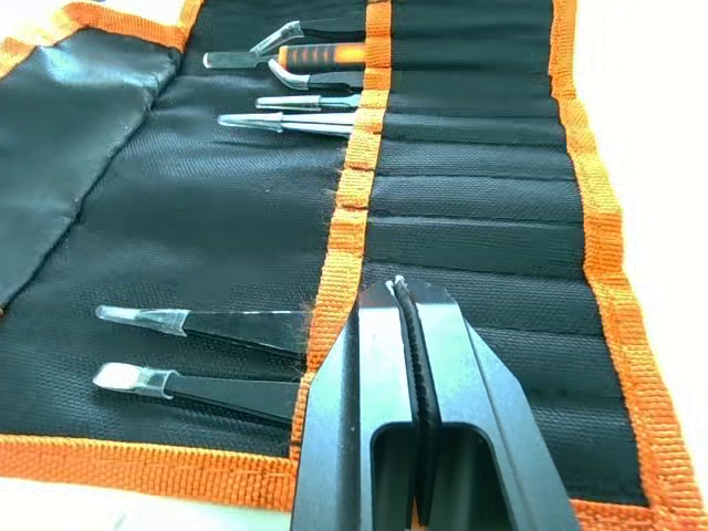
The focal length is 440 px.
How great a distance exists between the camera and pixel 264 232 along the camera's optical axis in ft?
0.421

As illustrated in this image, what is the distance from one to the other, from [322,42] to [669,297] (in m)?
0.161

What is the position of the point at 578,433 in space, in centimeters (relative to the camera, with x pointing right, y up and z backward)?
(4.8, -3.7, -9.2)

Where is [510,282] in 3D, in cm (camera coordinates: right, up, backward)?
(4.2, -0.5, -11.6)

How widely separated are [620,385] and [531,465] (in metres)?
0.058

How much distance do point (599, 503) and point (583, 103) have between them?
0.132 meters

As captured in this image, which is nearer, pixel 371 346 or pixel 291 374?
pixel 371 346

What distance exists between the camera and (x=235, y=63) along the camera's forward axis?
18.5cm

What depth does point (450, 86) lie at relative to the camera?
0.166 m

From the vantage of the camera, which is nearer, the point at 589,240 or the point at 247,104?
the point at 589,240

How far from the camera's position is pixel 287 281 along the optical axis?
12.0 centimetres

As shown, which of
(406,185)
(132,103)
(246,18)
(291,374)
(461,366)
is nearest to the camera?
(461,366)

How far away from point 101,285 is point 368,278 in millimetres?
74

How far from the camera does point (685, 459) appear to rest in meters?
0.088

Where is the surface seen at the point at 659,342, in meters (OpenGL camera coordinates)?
(0.074, -0.019, -0.103)

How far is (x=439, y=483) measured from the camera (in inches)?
2.42

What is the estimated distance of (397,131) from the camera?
0.504ft

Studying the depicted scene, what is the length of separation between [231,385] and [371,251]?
5.1cm

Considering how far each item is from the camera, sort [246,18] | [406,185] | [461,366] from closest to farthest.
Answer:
[461,366]
[406,185]
[246,18]

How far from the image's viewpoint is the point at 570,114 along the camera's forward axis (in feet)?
0.504

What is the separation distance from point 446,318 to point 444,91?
11.8cm

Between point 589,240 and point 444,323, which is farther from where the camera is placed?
point 589,240

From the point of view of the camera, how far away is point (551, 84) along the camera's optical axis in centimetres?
16.5
